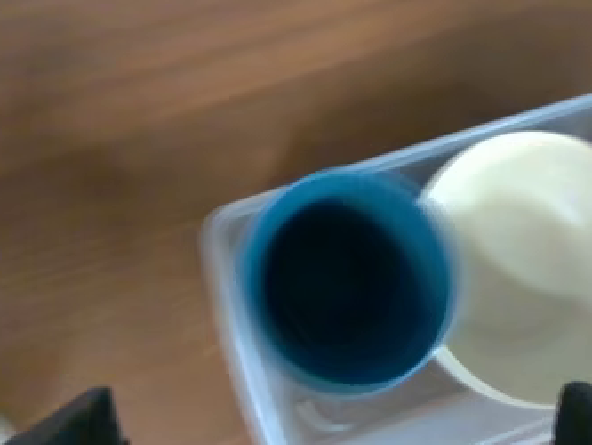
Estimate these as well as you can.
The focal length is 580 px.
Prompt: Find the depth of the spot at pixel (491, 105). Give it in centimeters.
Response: Roughly 45.0 cm.

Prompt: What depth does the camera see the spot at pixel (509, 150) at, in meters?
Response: The depth is 0.365 m.

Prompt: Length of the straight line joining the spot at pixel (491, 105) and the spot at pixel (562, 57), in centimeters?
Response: Roughly 7.6 cm.

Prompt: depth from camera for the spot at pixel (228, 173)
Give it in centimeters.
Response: Around 44.6 cm.

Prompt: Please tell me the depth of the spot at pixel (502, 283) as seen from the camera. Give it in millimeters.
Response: 404 mm from the camera.

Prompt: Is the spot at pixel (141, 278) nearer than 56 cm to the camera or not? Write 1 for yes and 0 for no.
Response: 1

